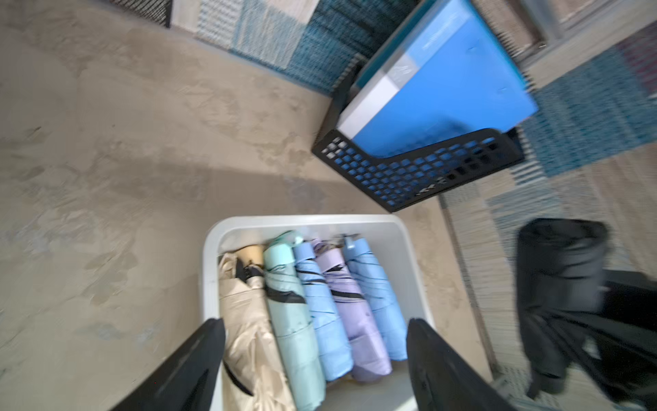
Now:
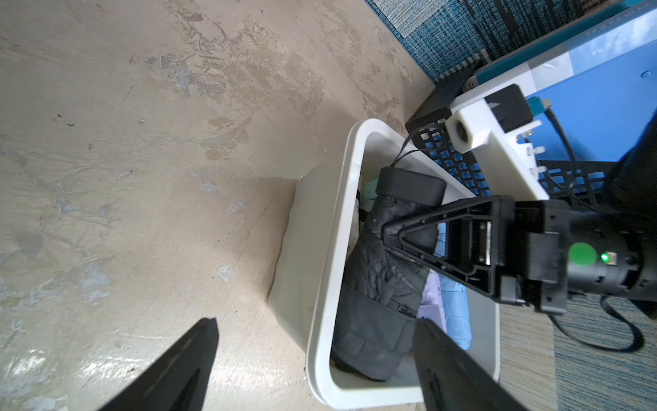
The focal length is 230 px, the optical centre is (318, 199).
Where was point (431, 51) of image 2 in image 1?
[314, 70]
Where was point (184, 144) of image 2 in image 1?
[62, 306]
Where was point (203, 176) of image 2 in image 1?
[95, 326]
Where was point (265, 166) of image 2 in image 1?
[166, 275]
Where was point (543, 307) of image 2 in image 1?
moved
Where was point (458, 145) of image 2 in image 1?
moved
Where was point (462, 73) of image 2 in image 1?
[349, 79]
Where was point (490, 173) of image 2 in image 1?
moved
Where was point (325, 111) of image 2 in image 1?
[219, 185]
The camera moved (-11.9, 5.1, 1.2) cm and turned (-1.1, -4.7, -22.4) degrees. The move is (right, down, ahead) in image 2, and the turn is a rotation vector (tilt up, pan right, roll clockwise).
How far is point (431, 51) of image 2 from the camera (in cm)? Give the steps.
In image 1: (314, 70)
Lens distortion: small, but non-square pixels can throw off triangulation
Depth ≈ 55.2 cm
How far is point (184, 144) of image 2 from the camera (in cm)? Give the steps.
In image 1: (62, 306)
Lens distortion: small
Without the rotation = (62, 306) rotated by (1.1, 4.7, 22.4) degrees = (84, 200)
Shift in x = 84 − 184 = -100 px
Pixels from centre = 84 − 318 = -234 px
Depth = (focal length × move right − pixels from centre × move ahead) / shift = (230 × (-11.9) − (-234) × 1.2) / (-100) = (-2737 − (-280.8)) / (-100) = -2456.2 / (-100) = 24.6 cm
